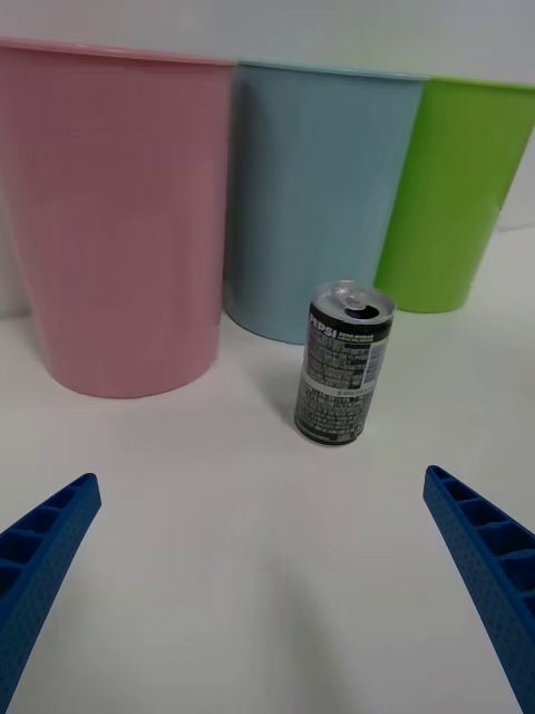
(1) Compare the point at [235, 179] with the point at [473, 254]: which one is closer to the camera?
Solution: point at [235, 179]
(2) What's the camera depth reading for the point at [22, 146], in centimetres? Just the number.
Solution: 23.6
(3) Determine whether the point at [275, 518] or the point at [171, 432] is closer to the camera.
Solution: point at [275, 518]
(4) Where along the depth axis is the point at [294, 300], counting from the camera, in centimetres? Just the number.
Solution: 39.6
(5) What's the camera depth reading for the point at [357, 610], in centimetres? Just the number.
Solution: 21.0
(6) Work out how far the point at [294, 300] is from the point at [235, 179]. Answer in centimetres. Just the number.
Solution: 11.5
